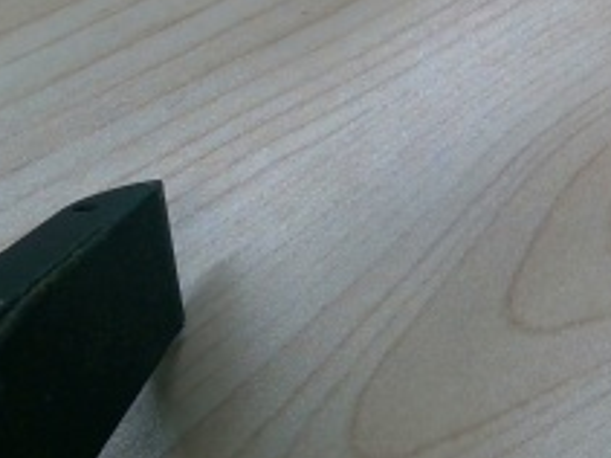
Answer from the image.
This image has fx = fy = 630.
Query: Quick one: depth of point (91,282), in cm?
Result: 7.5 centimeters
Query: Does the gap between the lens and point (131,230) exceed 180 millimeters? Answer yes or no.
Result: No
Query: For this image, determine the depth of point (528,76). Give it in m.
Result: 0.116 meters
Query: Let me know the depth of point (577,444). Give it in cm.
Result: 9.1 centimeters
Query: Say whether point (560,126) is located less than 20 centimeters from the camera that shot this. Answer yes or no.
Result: Yes
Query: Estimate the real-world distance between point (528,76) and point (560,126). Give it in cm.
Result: 1.2 centimeters
